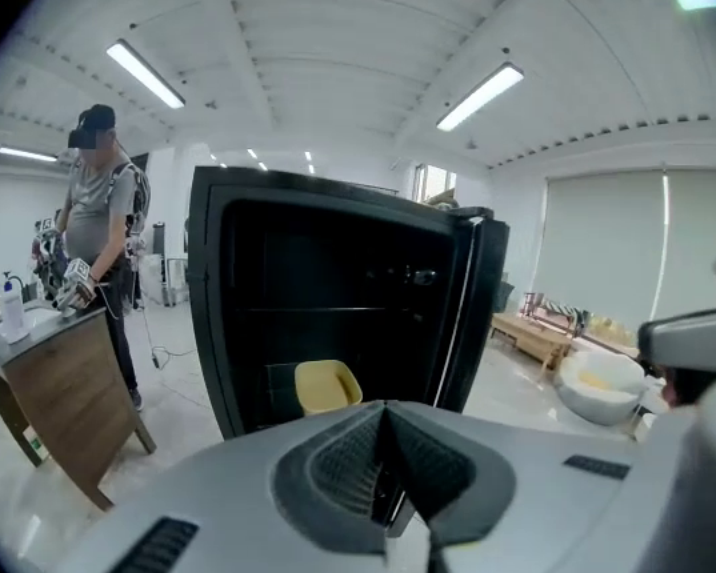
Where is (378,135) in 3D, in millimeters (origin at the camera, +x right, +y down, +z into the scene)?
(276, -2451, 2867)

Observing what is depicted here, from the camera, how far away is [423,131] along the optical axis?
2.554 meters

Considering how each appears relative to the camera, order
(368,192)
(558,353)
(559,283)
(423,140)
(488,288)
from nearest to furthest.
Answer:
(368,192), (488,288), (558,353), (559,283), (423,140)

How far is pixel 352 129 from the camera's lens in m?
2.828

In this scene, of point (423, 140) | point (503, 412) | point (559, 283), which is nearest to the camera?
point (503, 412)

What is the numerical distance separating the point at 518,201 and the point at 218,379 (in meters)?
4.008

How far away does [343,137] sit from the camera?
2871 mm

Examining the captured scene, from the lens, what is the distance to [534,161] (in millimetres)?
2215

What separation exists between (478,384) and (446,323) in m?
1.689

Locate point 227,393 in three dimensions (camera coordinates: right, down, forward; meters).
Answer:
(-0.168, 0.131, 0.212)

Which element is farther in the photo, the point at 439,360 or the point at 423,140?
the point at 423,140

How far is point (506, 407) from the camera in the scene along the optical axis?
116.7cm

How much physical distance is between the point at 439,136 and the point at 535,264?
2.445m

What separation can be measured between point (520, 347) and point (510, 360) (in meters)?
0.468

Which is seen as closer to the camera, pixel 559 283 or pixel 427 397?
pixel 427 397

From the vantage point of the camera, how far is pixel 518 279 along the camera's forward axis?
8.628 ft

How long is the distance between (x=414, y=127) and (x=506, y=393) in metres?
3.248

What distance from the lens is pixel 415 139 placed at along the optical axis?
2.817m

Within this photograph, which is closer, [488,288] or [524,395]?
[488,288]

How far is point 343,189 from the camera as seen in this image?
218mm

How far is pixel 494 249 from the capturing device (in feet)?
0.844

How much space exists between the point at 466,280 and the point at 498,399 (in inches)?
65.42

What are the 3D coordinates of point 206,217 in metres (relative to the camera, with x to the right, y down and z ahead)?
(-0.154, -0.072, 0.178)
